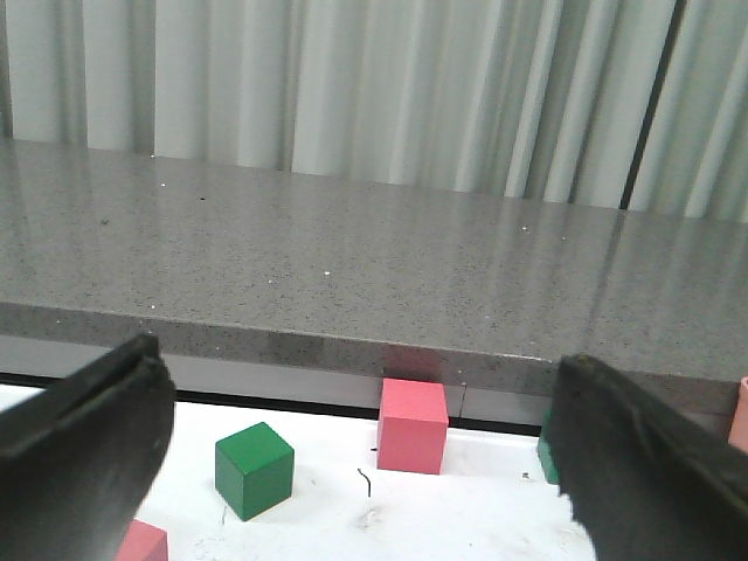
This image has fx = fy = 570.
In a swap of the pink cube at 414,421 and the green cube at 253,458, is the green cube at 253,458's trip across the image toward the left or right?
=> right
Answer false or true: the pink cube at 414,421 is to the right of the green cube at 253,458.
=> true
